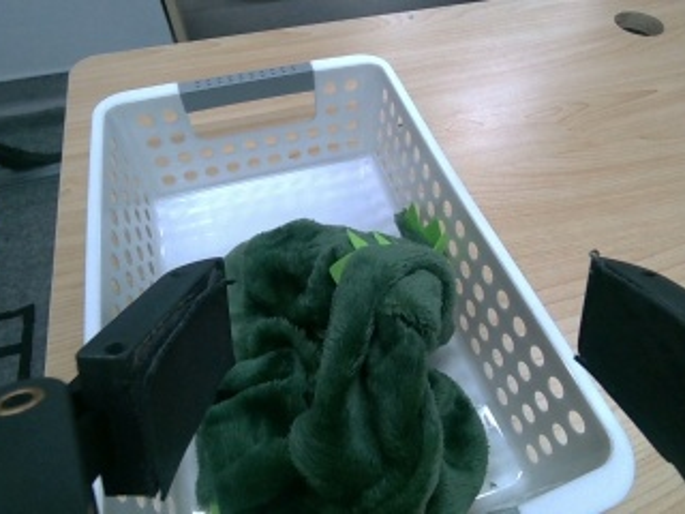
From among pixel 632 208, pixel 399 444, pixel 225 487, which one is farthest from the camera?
pixel 632 208

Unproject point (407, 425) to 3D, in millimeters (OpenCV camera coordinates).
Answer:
(21, 54, 148)

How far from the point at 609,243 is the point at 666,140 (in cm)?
13.2

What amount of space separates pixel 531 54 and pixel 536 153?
0.139 meters

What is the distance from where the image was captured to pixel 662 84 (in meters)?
0.399

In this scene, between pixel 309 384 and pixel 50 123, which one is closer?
pixel 309 384

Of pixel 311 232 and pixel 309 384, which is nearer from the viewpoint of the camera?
pixel 309 384

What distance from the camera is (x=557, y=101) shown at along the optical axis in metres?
0.383

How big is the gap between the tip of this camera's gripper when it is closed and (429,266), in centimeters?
7.7

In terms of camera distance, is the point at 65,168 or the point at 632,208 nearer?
the point at 632,208

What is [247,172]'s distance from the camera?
0.319 metres

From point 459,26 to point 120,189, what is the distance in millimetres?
364

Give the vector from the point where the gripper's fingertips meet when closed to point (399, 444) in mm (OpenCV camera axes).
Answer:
(4, 53, 34)

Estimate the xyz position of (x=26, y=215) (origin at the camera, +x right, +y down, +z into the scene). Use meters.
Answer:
(-0.740, -0.098, 1.100)

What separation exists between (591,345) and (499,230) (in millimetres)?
218

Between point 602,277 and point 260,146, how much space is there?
25.5cm

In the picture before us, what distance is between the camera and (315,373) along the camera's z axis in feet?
0.596

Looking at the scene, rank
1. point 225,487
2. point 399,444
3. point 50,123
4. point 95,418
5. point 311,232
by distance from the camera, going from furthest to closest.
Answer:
1. point 50,123
2. point 311,232
3. point 225,487
4. point 399,444
5. point 95,418

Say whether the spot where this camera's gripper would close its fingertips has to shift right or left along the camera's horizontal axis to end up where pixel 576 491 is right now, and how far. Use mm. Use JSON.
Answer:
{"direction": "right", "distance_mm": 61}

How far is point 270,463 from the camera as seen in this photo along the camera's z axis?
0.162m

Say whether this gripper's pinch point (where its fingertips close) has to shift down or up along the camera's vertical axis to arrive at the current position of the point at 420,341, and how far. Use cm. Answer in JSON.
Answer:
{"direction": "down", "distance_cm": 2.3}

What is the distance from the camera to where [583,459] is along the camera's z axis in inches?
6.60

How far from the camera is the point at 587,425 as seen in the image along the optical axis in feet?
0.540

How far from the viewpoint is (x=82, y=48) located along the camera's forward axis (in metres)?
1.266

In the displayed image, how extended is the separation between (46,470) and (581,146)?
1.263 feet

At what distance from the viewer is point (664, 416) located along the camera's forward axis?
0.243ft

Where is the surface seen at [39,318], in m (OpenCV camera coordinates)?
(-0.608, 0.123, 0.942)
